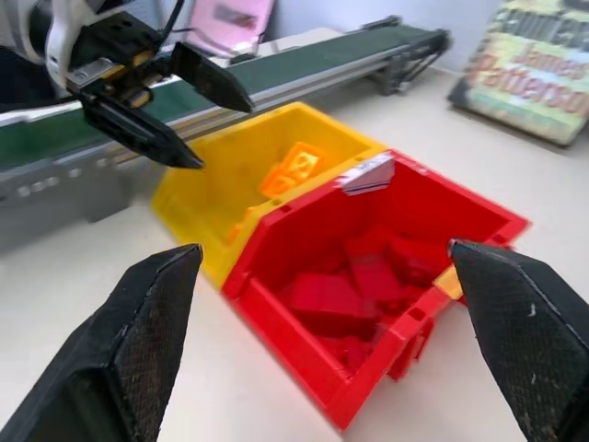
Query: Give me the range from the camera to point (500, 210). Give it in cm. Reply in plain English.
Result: In this image, the depth of point (500, 210) is roughly 25.1 cm.
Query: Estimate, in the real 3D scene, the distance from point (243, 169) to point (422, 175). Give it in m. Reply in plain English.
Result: Between point (243, 169) and point (422, 175), the distance is 0.162 m.
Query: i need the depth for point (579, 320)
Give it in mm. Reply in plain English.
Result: The z-distance from the camera to point (579, 320) is 61 mm.
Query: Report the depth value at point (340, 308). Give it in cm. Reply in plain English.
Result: The range from the camera to point (340, 308) is 24.6 cm.
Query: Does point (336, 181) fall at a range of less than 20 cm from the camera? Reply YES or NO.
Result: NO
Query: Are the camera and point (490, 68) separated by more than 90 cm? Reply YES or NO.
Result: NO
